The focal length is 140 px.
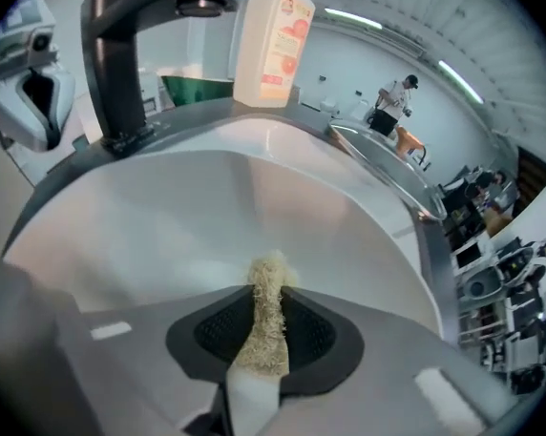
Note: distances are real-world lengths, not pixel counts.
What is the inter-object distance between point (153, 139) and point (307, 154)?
21.2 cm

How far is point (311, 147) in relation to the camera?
222 millimetres

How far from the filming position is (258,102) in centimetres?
20.7

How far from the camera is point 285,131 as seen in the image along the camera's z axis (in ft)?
0.736

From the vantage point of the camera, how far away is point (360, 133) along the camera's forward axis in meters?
0.289

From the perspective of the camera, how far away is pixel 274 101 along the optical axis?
0.726 ft

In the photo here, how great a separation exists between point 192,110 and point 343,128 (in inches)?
10.98

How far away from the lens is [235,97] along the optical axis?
21.5cm

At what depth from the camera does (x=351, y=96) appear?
9.500ft

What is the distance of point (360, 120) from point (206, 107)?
4351 mm

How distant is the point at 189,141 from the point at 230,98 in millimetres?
169

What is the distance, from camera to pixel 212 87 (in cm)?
156.1

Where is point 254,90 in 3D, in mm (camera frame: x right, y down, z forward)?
(-29, -211, 187)

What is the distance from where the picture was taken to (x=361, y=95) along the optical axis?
9.045 feet

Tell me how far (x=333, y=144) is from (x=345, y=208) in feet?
0.531

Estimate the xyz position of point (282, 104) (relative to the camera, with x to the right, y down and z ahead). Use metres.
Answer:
(0.019, -0.223, 0.237)

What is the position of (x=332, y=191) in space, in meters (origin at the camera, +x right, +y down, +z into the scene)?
(0.051, -0.023, 0.118)
